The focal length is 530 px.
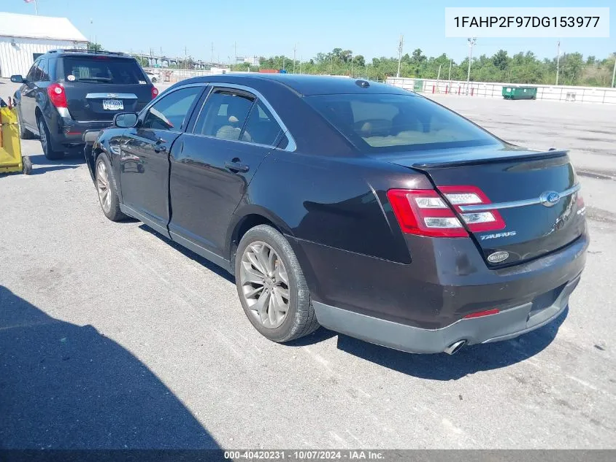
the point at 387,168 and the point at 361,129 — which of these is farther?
the point at 361,129

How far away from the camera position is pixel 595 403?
2958 millimetres

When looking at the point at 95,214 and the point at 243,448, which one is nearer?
the point at 243,448

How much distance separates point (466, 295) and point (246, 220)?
1.67m

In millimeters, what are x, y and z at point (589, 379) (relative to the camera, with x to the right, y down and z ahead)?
(1685, 892, 3185)

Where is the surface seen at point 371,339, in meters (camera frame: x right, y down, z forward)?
(0.35, 0.61, 2.96)

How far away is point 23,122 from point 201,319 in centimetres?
1041

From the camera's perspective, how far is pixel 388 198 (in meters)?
2.71

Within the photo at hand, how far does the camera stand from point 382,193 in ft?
8.98

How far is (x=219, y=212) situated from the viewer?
3953mm

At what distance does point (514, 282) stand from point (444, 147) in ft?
3.32

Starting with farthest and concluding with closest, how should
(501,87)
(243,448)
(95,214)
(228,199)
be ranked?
(501,87), (95,214), (228,199), (243,448)

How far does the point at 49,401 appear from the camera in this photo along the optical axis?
9.54ft

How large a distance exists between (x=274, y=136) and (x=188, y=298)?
1.55 m

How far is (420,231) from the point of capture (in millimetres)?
2621

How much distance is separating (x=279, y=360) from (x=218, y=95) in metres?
2.20

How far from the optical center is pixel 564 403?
117 inches

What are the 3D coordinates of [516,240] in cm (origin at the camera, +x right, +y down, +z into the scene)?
(108, 5, 276)

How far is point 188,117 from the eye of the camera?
4519 mm

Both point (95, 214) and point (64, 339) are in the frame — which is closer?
point (64, 339)

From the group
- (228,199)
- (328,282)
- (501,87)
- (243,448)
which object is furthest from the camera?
(501,87)

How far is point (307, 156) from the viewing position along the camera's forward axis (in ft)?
10.6

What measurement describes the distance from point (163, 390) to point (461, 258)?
181cm
